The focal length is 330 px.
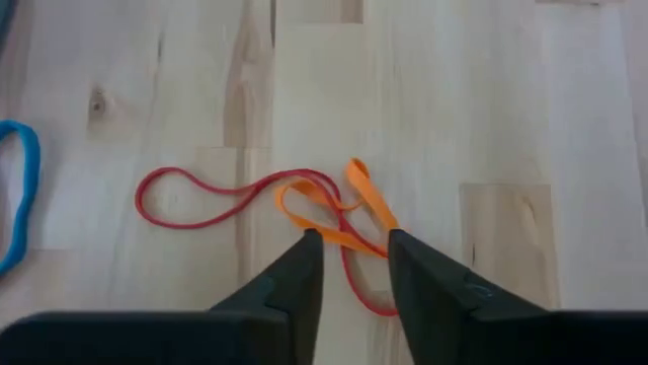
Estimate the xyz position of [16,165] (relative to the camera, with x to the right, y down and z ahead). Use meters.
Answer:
(-0.144, -0.009, 0.151)

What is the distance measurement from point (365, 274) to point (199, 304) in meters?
0.074

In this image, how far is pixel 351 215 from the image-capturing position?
150mm

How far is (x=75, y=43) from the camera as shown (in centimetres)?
15.9

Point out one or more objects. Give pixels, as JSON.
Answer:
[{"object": "red rubber band", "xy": [192, 219]}]

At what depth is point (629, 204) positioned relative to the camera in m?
0.153

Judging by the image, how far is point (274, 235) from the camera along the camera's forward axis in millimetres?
149

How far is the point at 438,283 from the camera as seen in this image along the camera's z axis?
6.8cm

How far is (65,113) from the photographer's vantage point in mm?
154

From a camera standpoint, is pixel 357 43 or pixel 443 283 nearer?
pixel 443 283

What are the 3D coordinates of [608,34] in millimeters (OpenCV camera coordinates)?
(142, -76, 164)

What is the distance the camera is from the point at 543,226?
15.1 centimetres

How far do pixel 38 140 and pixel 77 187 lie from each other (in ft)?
0.097

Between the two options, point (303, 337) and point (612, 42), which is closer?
point (303, 337)

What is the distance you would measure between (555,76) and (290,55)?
13.1 centimetres

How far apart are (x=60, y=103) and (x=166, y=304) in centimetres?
10.8

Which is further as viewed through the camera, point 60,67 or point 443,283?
point 60,67

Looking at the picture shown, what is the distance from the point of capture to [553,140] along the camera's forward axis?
15.6 cm
